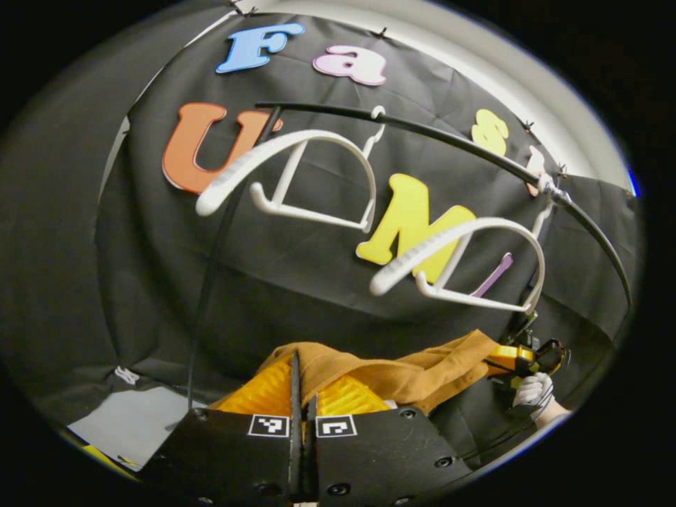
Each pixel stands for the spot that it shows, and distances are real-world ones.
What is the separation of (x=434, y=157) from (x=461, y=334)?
0.75 metres

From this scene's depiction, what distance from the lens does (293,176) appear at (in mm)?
501

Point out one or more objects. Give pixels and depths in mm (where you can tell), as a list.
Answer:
- brown garment (399,373)
- black rail (457,143): 195 mm

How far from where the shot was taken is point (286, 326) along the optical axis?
615 millimetres

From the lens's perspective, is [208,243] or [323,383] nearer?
[323,383]

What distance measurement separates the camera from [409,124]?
211 millimetres

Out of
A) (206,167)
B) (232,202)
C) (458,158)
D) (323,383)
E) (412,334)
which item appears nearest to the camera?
(323,383)

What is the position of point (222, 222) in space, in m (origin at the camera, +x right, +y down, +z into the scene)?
(-0.185, -0.059, 0.328)

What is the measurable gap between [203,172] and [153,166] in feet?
0.52

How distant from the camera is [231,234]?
50.6 cm

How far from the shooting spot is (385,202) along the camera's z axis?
564 mm

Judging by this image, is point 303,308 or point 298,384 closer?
point 298,384

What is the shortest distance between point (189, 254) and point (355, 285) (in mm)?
463

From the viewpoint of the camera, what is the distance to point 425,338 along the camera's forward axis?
28.87 inches

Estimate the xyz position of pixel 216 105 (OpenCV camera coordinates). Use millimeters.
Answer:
(-288, -437, 391)

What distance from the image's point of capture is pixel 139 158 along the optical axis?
37.1 centimetres

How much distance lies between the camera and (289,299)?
587mm

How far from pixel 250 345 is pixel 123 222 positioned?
0.60 m
